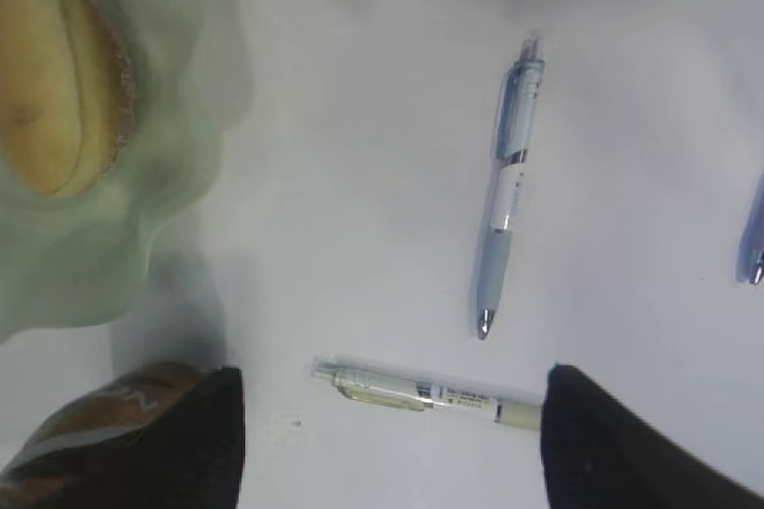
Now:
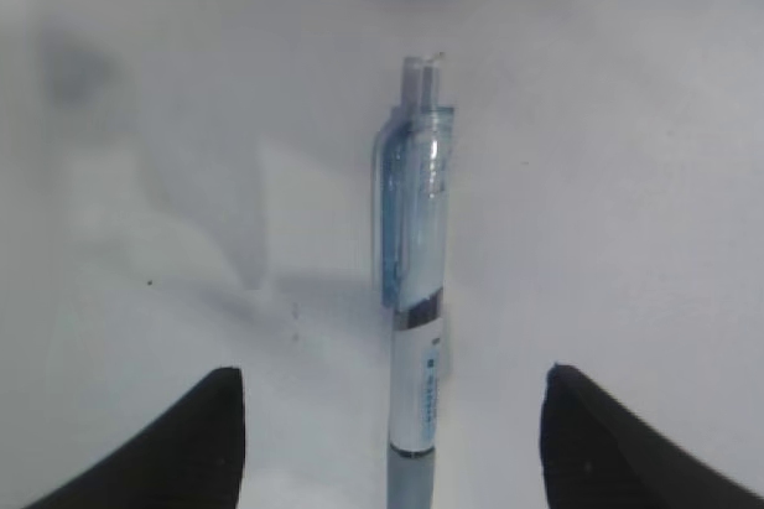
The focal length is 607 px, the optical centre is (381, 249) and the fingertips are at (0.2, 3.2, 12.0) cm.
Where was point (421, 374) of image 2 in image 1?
[511, 189]
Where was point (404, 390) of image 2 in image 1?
[502, 196]
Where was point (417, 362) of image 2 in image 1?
[511, 183]
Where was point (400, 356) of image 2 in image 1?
[502, 179]
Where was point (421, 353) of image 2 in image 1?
[513, 178]
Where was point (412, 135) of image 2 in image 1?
[524, 70]
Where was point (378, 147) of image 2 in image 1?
[505, 78]
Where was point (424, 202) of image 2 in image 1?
[526, 100]
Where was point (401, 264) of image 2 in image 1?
[510, 133]
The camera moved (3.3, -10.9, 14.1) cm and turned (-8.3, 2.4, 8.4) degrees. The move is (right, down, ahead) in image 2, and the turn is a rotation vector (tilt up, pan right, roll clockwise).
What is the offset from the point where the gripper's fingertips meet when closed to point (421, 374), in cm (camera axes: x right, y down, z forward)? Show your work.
In image 1: (511, 189)
Lens distortion: small
With the camera's turn undone = (511, 189) rotated by (8.3, -2.4, -8.4) degrees = (471, 82)
Parallax in y = 82 - 374 = -292 px
Pixels from centre = 82 - 249 = -167 px
Depth = (focal length * move down - pixels from centre * move ahead) / parallax = (607 * (-10.9) - (-167) * 14.1) / (-292) = (-6616.3 - (-2354.7)) / (-292) = -4261.6 / (-292) = 14.6 cm
Right of the camera = (x - centre x) * depth / focal length = (421 - 381) * 14.6 / 607 = 1.0 cm
Down from the camera = (y - centre y) * depth / focal length = (374 - 249) * 14.6 / 607 = 3.0 cm
From the fingertips = (right, down, depth) - fingertips = (1.0, 3.0, 14.6) - (0.2, 3.2, 12.0) = (0.8, -0.2, 2.6) cm
Is that point where the fingertips would close? no
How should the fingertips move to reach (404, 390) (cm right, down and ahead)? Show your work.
In image 1: (502, 196)
Lens distortion: small
With the camera's turn undone = (502, 196) rotated by (8.3, -2.4, -8.4) degrees = (463, 91)
Parallax in y = 91 - 390 = -299 px
Pixels from centre = 91 - 249 = -158 px
Depth = (focal length * move down - pixels from centre * move ahead) / parallax = (607 * (-10.9) - (-158) * 14.1) / (-299) = (-6616.3 - (-2227.8)) / (-299) = -4388.5 / (-299) = 14.7 cm
Right of the camera = (x - centre x) * depth / focal length = (404 - 381) * 14.7 / 607 = 0.6 cm
Down from the camera = (y - centre y) * depth / focal length = (390 - 249) * 14.7 / 607 = 3.4 cm
From the fingertips = (right, down, depth) - fingertips = (0.6, 3.4, 14.7) - (0.2, 3.2, 12.0) = (0.4, 0.2, 2.7) cm
Is that point where the fingertips would close? no
